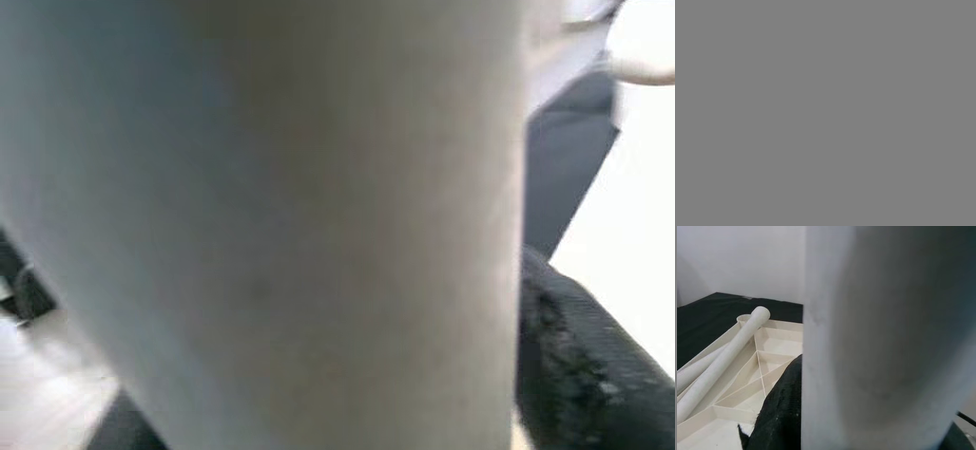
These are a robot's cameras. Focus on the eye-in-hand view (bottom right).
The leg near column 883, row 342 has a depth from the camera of 4.5 cm.
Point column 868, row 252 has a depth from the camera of 4.3 cm.
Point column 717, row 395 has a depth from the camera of 30.2 cm.
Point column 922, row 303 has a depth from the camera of 4.1 cm.
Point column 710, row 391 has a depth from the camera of 29.9 cm.
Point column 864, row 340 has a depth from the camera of 4.7 cm.
